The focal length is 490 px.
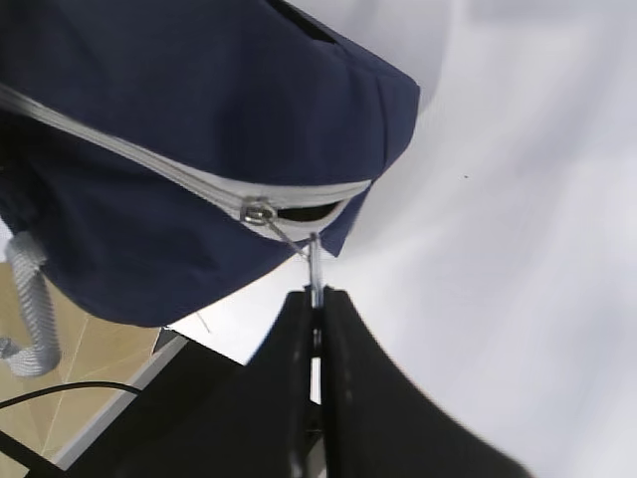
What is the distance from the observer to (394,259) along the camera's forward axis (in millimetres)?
331

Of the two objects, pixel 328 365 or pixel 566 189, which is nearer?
pixel 328 365

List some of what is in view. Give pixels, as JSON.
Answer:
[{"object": "slider", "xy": [260, 211]}]

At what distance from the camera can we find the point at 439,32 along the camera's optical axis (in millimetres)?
329

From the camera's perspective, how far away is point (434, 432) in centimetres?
6.5

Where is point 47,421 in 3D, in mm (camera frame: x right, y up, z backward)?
(-745, -548, -1341)

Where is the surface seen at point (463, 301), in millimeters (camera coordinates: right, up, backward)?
(93, -52, -319)

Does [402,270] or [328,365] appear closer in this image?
[328,365]

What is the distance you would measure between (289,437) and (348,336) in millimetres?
32

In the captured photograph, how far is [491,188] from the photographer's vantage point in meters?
0.316

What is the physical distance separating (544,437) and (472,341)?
0.231 ft

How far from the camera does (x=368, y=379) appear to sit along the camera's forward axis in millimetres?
79

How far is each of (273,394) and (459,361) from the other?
270 millimetres

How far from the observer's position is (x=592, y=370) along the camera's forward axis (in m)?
0.298

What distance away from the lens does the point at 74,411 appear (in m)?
1.325

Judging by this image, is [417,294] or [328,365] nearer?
[328,365]

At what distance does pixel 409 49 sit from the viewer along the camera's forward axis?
0.334 m

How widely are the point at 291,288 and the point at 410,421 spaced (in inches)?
11.23
